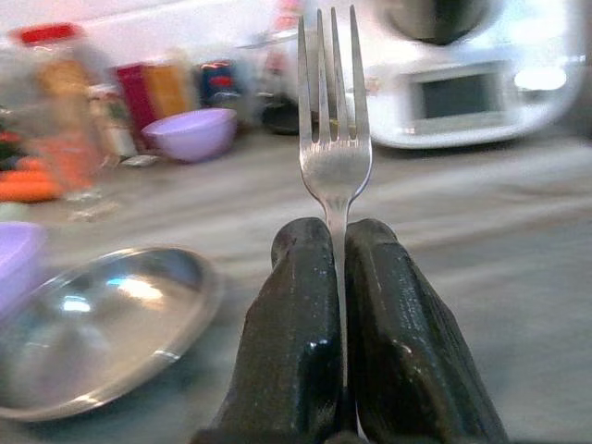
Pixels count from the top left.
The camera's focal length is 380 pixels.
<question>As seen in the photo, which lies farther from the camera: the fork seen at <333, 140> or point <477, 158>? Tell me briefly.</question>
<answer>It's point <477, 158>.</answer>
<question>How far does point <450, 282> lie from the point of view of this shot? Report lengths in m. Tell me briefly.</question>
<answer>Somewhere near 0.254 metres.</answer>
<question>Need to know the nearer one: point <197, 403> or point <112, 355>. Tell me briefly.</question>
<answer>Going with point <197, 403>.</answer>
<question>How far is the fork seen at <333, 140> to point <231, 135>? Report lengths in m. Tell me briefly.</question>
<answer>About 0.590 metres, straight-line.</answer>
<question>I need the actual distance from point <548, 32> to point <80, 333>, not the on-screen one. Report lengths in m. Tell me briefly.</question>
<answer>~0.565 metres</answer>
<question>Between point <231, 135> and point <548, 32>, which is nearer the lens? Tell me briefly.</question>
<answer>I'd say point <548, 32>.</answer>
